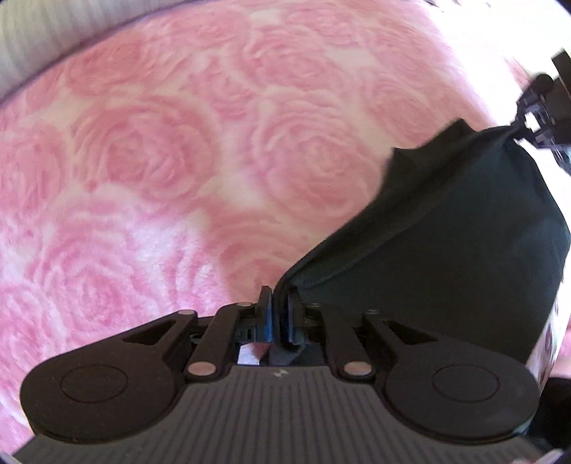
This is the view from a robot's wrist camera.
**Which of the point at (295,177) and the point at (355,34) is at the front, depth-wise?**
the point at (295,177)

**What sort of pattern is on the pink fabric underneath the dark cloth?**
It has a print of large pink roses.

**Please report the distance between the lens and the point at (123,165).**
190 millimetres

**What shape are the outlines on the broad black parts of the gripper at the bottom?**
They are oval.

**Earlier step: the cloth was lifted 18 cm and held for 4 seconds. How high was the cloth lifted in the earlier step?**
18 cm

**Based on this photo, what's the distance between the rose-print blanket at pixel (142,160) and the point at (203,101)?**
82 millimetres

**is the camera less than 300 millimetres away from the rose-print blanket at pixel (142,160)**
yep

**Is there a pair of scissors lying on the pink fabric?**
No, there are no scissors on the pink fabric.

